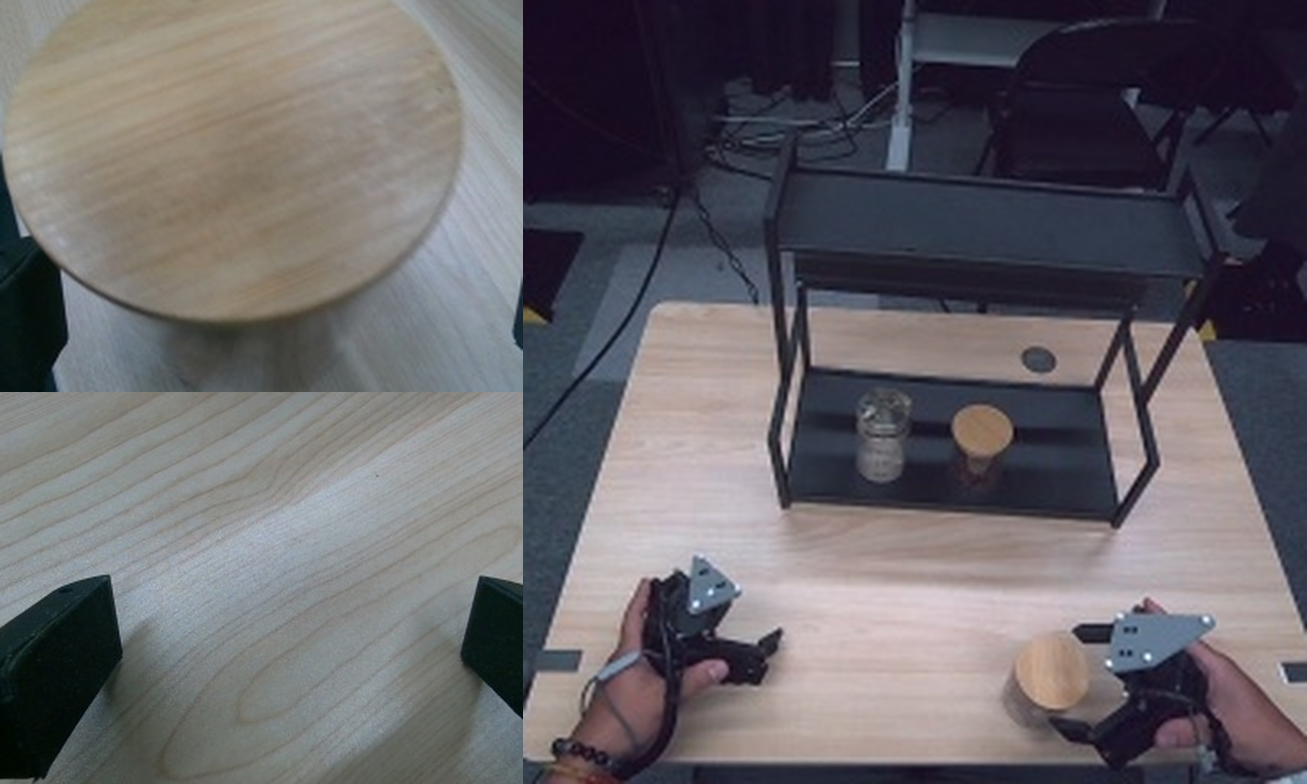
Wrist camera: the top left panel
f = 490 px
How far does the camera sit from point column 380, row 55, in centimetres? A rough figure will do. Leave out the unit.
8
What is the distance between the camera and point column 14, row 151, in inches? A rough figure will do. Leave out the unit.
3
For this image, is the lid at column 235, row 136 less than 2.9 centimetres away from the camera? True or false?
False
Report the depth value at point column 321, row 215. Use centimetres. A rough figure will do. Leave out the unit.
6
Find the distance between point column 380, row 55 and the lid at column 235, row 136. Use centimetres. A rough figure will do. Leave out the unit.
3
